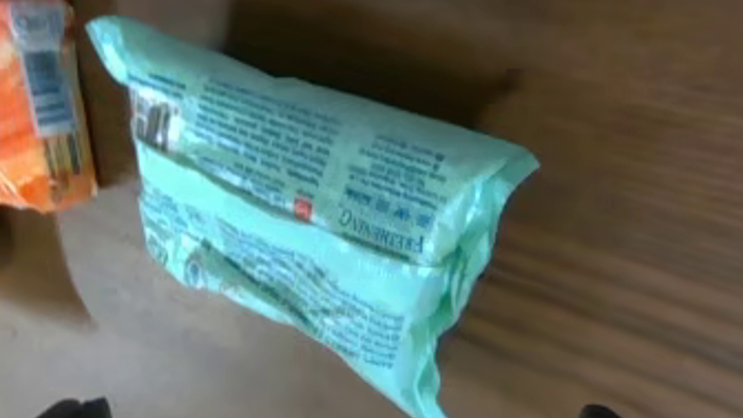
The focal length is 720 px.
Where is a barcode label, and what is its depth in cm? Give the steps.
Position in the image: (51, 105)
Endpoints: (39, 51), (57, 133)
Size in pixels = √((57 − 39)² + (133 − 51)²) = 84 px
Real size ≈ 2.8 cm
Depth = focal length × real size ÷ size in pixels = 720 × 2.8 ÷ 84 = 24.0 cm
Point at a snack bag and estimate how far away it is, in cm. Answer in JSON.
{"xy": [3, 38], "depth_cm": 23.8}
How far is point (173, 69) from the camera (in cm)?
18.9
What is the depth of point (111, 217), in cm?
27.0
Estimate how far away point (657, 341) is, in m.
0.164
